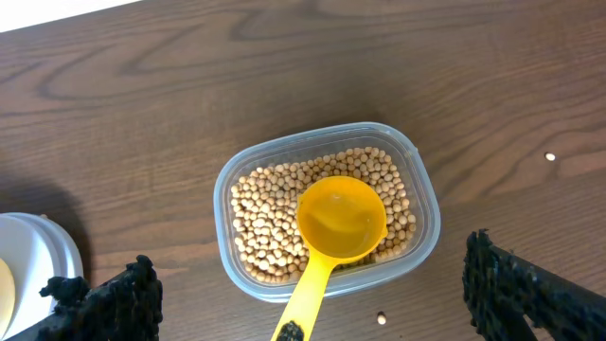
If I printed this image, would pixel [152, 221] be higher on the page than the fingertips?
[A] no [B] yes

B

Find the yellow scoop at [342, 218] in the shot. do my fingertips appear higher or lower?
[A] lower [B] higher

A

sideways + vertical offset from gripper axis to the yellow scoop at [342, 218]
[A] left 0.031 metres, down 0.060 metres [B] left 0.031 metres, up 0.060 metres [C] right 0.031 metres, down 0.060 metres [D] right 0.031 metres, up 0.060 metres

C

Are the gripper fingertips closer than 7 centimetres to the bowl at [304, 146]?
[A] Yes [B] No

B

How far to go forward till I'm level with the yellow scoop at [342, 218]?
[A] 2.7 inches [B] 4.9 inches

B

